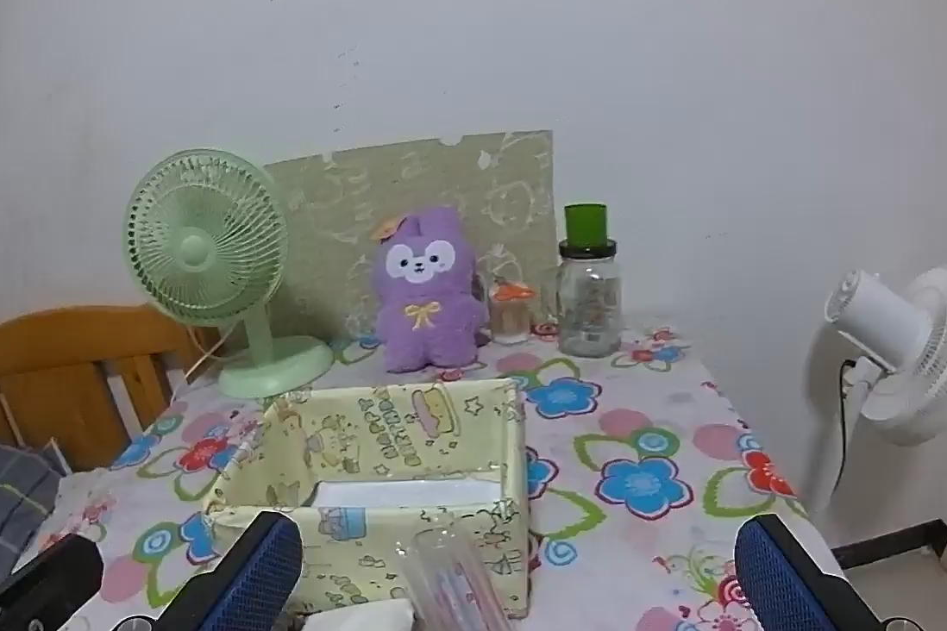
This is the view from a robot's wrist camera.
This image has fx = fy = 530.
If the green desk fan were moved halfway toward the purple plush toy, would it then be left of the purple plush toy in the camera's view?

yes

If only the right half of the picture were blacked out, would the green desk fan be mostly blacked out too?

no

